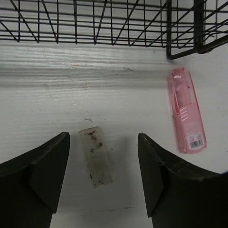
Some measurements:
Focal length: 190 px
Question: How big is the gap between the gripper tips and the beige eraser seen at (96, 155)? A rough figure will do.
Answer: 0.03 meters

